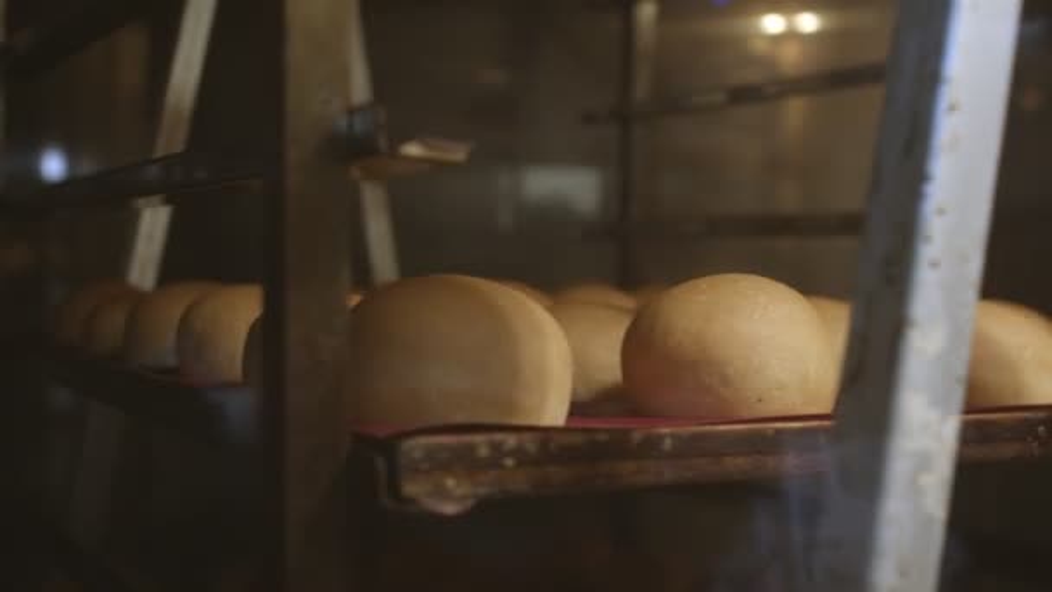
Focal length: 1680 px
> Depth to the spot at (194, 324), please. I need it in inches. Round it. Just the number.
35
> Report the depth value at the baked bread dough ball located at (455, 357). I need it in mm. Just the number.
750
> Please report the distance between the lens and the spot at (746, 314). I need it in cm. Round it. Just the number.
83
